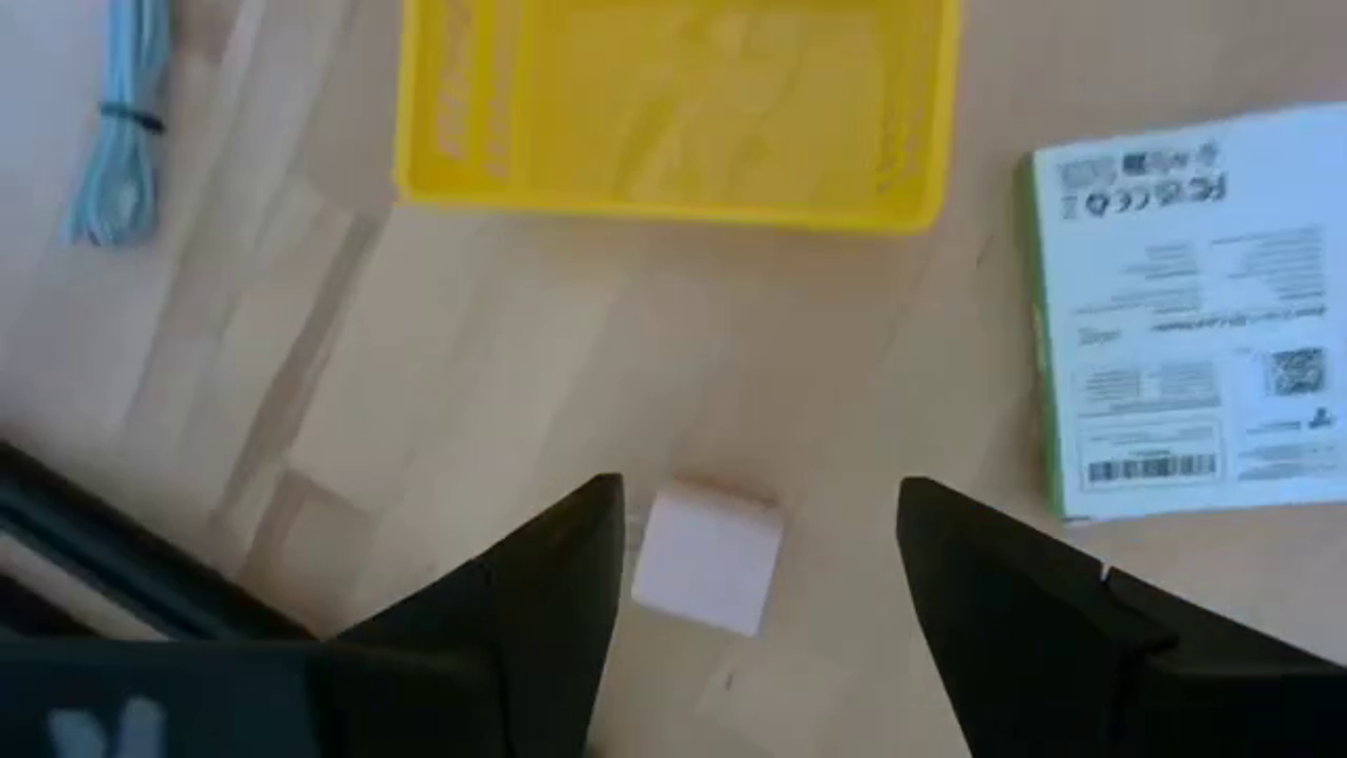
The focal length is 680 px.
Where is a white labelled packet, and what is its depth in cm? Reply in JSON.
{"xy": [1179, 306], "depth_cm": 20.7}
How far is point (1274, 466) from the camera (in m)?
0.206
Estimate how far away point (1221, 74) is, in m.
0.215
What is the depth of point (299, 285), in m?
0.268
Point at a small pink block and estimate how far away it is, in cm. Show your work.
Position in the image: (708, 556)
Endpoints: (642, 533), (774, 570)
Size in pixels = √((774 − 642)² + (570 − 533)²) = 137 px
Actual size ≈ 4.5 cm
Depth = focal length × actual size ÷ size in pixels = 680 × 4.5 ÷ 137 = 22.3 cm
